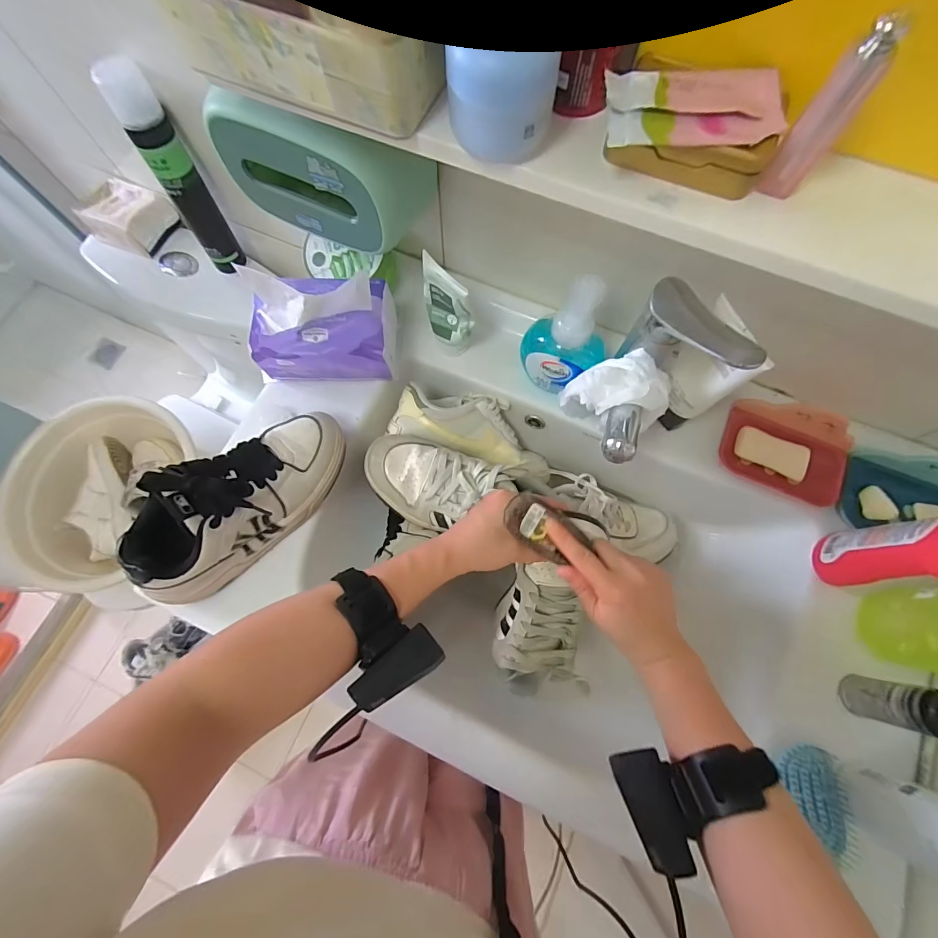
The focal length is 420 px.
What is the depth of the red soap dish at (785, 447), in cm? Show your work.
Edge pixels: (723, 430), (847, 465)
Physical span across the line of sight ≈ 14.2 cm
Span in pixels = √((847 - 723)² + (465 - 430)²) = 129 px
Distance from the camera = focal length × physical span / span in pixels = 420 × 14.2 / 129 = 46.2 cm
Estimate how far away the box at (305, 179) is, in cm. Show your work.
Edge pixels: (202, 114), (436, 196)
Physical span across the line of sight ≈ 23.0 cm
Span in pixels = √((436 - 202)² + (196 - 114)²) = 248 px
Distance from the camera = focal length × physical span / span in pixels = 420 × 23.0 / 248 = 39.0 cm
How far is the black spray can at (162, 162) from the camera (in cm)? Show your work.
Edge pixels: (106, 57), (241, 265)
Physical span across the line of sight ≈ 33.7 cm
Span in pixels = √((241 - 106)² + (265 - 57)²) = 248 px
Distance from the camera = focal length × physical span / span in pixels = 420 × 33.7 / 248 = 57.1 cm
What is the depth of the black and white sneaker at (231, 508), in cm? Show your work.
Edge pixels: (117, 552), (341, 469)
Physical span across the line of sight ≈ 24.0 cm
Span in pixels = √((341 - 117)² + (552 - 469)²) = 239 px
Distance from the camera = focal length × physical span / span in pixels = 420 × 24.0 / 239 = 42.2 cm
